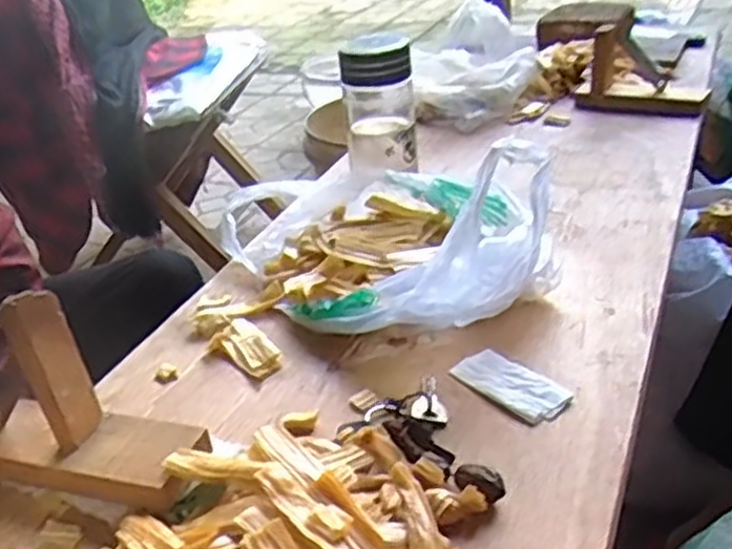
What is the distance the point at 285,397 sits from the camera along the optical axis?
585 millimetres

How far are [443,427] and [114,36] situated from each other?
4.711ft

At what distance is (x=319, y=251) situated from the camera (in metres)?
0.713

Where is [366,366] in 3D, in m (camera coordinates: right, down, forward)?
(0.000, 0.072, 0.615)

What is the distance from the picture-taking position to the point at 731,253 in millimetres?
1013

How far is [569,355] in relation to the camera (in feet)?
1.962

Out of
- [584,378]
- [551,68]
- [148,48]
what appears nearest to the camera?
[584,378]

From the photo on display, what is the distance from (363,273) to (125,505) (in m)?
0.274

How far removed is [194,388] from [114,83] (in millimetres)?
1081

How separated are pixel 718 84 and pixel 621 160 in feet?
4.465

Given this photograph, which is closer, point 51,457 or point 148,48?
point 51,457

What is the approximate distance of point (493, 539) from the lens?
1.487 ft

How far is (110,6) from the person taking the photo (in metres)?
1.664

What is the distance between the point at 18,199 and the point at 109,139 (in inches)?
15.26

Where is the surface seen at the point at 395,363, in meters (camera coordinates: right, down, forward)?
(0.023, 0.069, 0.615)

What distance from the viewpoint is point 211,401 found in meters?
0.585

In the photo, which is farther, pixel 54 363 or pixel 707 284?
pixel 707 284

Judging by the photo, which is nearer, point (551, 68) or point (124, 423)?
point (124, 423)

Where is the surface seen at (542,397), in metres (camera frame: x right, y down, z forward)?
(0.122, 0.085, 0.550)

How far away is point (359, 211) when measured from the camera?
0.765 m

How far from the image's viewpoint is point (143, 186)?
4.945ft

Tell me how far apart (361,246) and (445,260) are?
0.442 ft

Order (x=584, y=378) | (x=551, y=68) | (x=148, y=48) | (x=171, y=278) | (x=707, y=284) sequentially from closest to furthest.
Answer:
(x=584, y=378)
(x=171, y=278)
(x=707, y=284)
(x=551, y=68)
(x=148, y=48)
